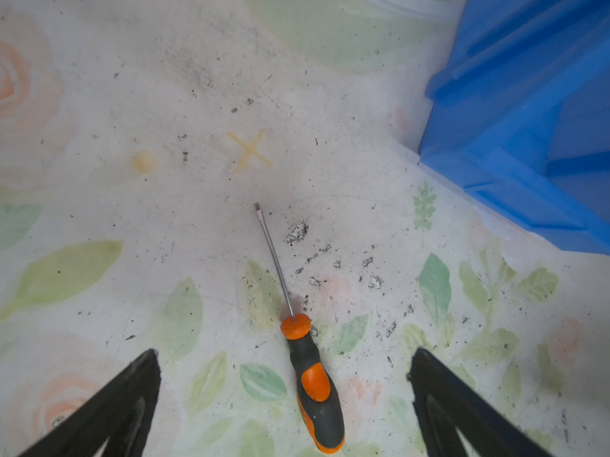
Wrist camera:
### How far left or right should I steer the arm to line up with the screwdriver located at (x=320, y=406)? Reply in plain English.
The left-right offset of the screwdriver located at (x=320, y=406) with respect to the end effector is 2 cm right.

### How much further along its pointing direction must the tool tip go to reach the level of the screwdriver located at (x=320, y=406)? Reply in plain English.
In the gripper's forward direction, the gap from the tips to the screwdriver located at (x=320, y=406) measures 3 cm.

